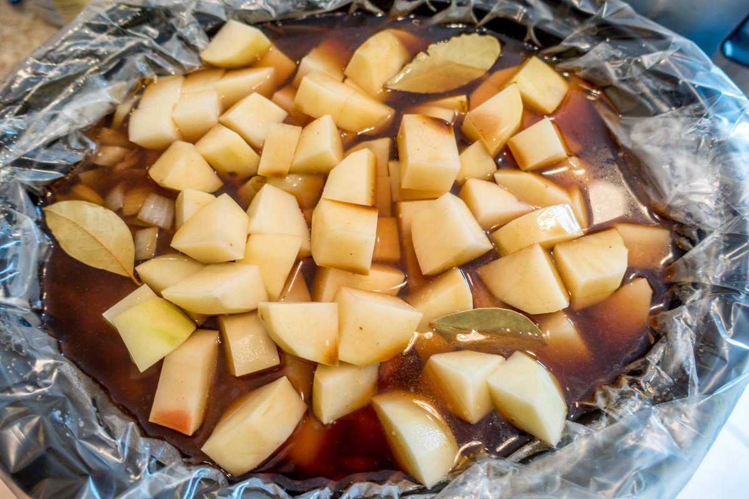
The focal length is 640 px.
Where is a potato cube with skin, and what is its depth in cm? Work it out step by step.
Pixel: (220, 289)
Edges: (162, 295), (263, 285)
Size in pixels = √((263 − 162)² + (295 − 285)²) = 101 px
True size ≈ 4.2 cm
Depth = focal length × true size ÷ size in pixels = 640 × 4.2 ÷ 101 = 26.6 cm
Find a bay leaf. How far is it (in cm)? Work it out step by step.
Pixel: (448, 64)
Edges: (388, 87), (499, 45)
Size in pixels = √((499 − 388)² + (87 − 45)²) = 119 px
True size ≈ 6.0 cm
Depth = focal length × true size ÷ size in pixels = 640 × 6.0 ÷ 119 = 32.3 cm
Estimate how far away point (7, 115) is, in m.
0.28
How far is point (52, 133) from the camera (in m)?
0.29
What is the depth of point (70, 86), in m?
0.30
